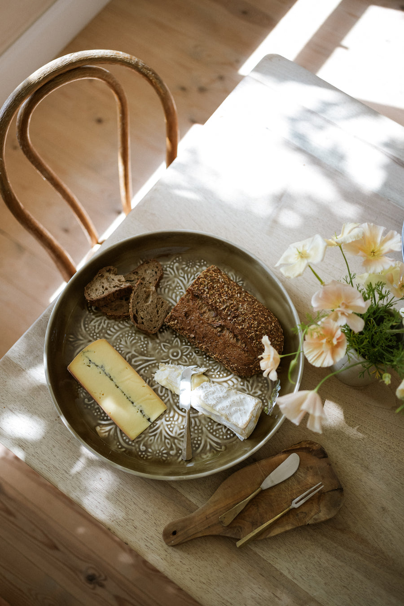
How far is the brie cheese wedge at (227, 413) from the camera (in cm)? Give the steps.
Edge pixels: (191, 390), (252, 431)
Physical span ≈ 13.9 cm
Span in the image = √((252 - 191)² + (431 - 390)²) = 73 px
Focal length ≈ 420 px
Depth = focal length · physical span / span in the image = 420 · 13.9 / 73 = 80.0 cm
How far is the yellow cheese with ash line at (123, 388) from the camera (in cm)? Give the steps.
Edge pixels: (81, 350), (149, 425)
Physical span ≈ 20.3 cm
Span in the image = √((149 - 81)² + (425 - 350)²) = 101 px
Depth = focal length · physical span / span in the image = 420 · 20.3 / 101 = 84.4 cm
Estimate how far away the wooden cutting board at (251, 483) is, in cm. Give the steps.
Edge pixels: (167, 544), (334, 471)
Physical span ≈ 33.1 cm
Span in the image = √((334 - 167)² + (544 - 471)²) = 182 px
Depth = focal length · physical span / span in the image = 420 · 33.1 / 182 = 76.4 cm
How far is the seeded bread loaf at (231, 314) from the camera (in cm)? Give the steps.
Edge pixels: (189, 285), (280, 353)
Physical span ≈ 23.2 cm
Span in the image = √((280 - 189)² + (353 - 285)²) = 114 px
Depth = focal length · physical span / span in the image = 420 · 23.2 / 114 = 85.5 cm
